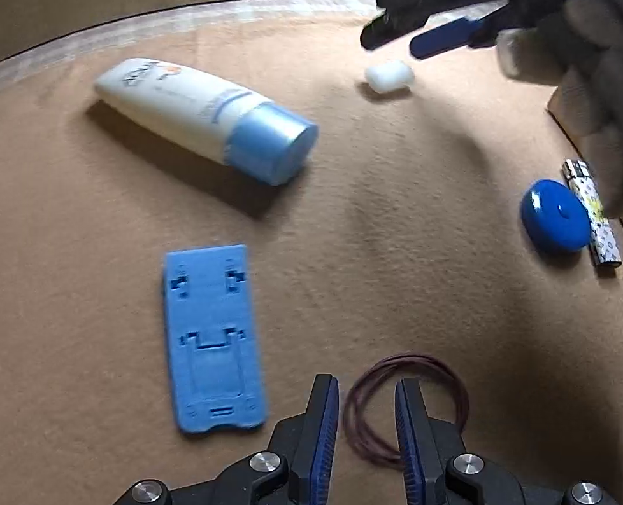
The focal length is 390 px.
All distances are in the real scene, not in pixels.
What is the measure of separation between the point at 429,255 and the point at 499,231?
1.96 inches

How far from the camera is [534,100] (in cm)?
26.7

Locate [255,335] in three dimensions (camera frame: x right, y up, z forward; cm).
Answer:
(-2.4, -3.4, 16.1)

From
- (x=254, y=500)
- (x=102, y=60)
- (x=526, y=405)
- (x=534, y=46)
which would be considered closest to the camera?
(x=254, y=500)

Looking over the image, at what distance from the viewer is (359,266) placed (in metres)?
0.181

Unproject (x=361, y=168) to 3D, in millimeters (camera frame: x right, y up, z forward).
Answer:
(26, 45, 207)

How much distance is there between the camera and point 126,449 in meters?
0.133

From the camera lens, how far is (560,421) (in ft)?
0.505

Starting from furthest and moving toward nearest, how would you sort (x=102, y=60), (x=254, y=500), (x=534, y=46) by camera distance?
1. (x=102, y=60)
2. (x=534, y=46)
3. (x=254, y=500)

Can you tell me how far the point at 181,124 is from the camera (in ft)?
0.591

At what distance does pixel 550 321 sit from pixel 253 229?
161 mm

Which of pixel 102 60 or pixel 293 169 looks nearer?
pixel 293 169

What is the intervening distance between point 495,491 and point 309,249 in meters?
0.137

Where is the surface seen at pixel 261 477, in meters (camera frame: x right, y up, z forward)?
(-0.011, -0.045, 0.070)

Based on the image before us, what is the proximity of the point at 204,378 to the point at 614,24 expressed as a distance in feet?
0.693

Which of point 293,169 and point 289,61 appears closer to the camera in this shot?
point 293,169

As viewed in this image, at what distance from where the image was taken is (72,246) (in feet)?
0.556

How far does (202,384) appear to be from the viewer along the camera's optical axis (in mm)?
145

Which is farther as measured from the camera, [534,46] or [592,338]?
[592,338]

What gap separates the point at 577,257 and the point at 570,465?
0.413ft

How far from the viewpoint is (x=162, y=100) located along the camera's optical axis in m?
0.183

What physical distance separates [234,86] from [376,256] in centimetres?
11.5

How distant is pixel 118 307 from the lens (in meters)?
0.160
